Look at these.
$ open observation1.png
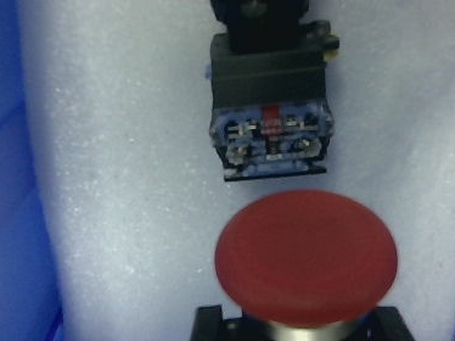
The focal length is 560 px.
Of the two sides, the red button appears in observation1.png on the right.
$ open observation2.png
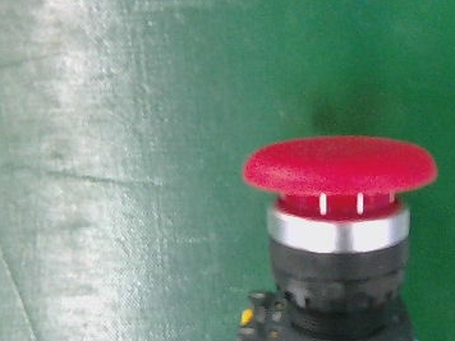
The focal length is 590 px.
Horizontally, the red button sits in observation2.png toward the right.
